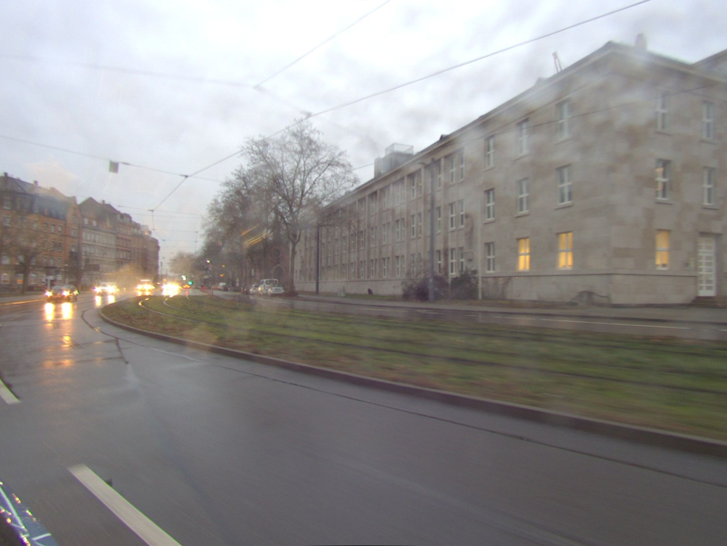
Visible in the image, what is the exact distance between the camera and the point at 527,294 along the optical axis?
26.9 meters

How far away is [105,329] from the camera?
49.1ft

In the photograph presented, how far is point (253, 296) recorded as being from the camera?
61.8m

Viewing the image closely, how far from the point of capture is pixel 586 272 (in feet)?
75.1

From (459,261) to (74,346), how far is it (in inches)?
1102

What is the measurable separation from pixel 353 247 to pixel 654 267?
38354mm

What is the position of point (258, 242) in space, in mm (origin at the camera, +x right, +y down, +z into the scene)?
(-15455, -4444, 67113)

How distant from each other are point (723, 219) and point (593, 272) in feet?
29.1

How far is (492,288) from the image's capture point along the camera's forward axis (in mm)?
29958

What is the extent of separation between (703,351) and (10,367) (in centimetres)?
1325

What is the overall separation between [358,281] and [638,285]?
34.6 meters

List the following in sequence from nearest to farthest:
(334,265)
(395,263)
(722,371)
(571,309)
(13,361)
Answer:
(722,371) → (13,361) → (571,309) → (395,263) → (334,265)

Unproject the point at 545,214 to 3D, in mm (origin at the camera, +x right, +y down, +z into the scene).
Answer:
(10353, -3188, 25706)

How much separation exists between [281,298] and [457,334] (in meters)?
35.4

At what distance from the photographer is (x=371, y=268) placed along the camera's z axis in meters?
51.2

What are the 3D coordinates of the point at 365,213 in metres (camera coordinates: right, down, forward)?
(0.31, -6.77, 53.26)

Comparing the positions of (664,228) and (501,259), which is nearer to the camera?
(664,228)

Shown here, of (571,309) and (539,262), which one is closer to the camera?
(571,309)

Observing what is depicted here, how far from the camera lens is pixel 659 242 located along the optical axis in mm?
23019

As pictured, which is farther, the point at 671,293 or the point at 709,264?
the point at 709,264

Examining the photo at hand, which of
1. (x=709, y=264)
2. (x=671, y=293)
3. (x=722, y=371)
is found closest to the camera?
(x=722, y=371)

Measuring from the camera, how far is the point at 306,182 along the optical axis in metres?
46.9

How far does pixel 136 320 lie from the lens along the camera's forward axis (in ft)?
55.8
